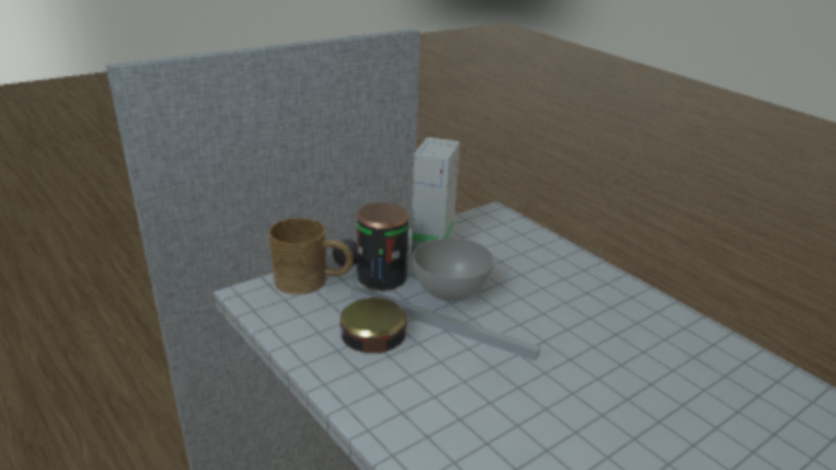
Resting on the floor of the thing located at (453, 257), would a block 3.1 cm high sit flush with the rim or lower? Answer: Yes.
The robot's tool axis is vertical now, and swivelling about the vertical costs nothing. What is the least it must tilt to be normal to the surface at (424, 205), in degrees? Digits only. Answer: 90
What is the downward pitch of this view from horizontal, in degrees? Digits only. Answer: 29
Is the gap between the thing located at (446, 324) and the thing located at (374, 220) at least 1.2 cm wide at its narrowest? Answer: Yes.
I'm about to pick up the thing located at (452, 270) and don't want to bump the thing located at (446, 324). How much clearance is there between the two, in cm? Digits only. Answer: 2.7
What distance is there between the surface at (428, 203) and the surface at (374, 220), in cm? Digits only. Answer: 11.4
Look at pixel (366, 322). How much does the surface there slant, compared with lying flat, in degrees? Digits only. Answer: 1
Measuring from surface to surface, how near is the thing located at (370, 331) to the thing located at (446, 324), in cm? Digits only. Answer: 1.6
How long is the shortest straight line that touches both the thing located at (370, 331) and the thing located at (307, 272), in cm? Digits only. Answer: 7.7
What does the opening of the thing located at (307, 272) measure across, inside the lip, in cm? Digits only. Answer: 7.3
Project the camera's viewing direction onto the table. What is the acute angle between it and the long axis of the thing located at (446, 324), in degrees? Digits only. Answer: 63
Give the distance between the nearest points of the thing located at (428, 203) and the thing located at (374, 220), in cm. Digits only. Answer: 4.3
